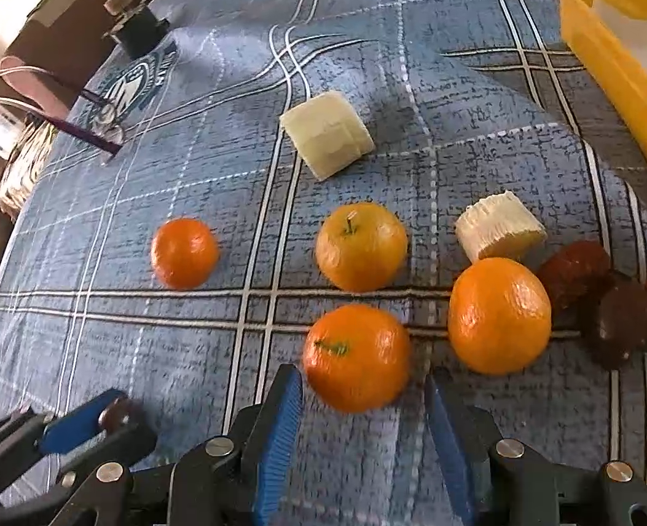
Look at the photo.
(1) Estimate how far from the lens pixel x=367, y=115 is. In centimeters, please. Tell me briefly.
Solution: The camera sees pixel x=367, y=115 at a depth of 18.5cm.
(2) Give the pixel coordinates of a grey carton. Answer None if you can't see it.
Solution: None
(3) How far into the scene is the orange near x=357, y=356, counting from the camera in centimeters? Use a full sentence. Answer None if you can't see it.
Solution: Looking through the camera, the orange near x=357, y=356 is about 11.5cm away.
(4) Tell me how far into the scene pixel x=355, y=184 sits, measured from the camera. In centimeters, please. Tell me briefly.
Solution: The estimated depth of pixel x=355, y=184 from the camera is 17.6cm.
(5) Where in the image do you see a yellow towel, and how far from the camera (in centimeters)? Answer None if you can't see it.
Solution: None
